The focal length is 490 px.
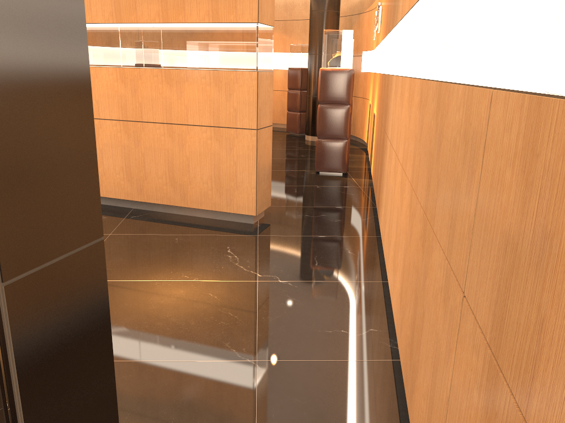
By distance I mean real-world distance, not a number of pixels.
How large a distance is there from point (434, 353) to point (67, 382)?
1.16 meters

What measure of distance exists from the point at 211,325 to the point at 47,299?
5.21 ft

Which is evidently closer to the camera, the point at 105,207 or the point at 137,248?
the point at 137,248

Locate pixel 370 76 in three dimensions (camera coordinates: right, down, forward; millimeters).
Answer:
(1693, -2606, 9414)

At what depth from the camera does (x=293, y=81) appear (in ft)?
36.3

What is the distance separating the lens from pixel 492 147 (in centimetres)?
108

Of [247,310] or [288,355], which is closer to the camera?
[288,355]

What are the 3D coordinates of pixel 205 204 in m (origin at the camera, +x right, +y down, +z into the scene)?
(-0.77, -0.07, 4.87)

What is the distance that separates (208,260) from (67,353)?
93.6 inches

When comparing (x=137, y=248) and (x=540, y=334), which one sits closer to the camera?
(x=540, y=334)

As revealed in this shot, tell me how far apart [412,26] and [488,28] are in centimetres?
179

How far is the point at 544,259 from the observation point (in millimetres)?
764

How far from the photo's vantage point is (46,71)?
1.30m

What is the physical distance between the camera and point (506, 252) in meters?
0.95

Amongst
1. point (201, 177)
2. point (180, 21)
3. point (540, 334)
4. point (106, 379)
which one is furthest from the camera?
point (201, 177)

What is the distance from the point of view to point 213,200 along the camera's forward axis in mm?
4826

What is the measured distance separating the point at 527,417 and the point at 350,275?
2887mm

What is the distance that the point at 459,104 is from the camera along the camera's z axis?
145 cm

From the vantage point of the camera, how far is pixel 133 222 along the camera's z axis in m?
4.77

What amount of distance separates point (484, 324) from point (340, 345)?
1.75m

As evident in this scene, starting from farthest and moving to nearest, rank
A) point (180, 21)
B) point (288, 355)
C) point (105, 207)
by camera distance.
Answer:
1. point (105, 207)
2. point (180, 21)
3. point (288, 355)

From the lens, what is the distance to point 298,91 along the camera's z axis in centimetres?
1103

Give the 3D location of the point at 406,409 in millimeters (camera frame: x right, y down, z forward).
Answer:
(564, 904, 2229)
